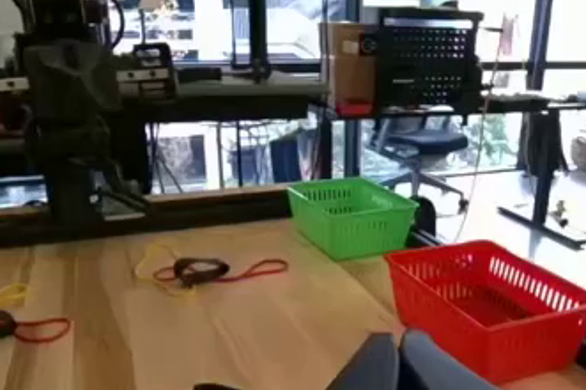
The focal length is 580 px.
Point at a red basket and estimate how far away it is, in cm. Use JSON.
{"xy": [496, 298], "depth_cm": 52.0}
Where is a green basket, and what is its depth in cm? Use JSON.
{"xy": [354, 218], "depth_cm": 61.7}
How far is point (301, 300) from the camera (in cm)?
54.6
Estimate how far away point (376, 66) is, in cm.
232.3
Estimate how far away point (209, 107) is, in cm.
104.0
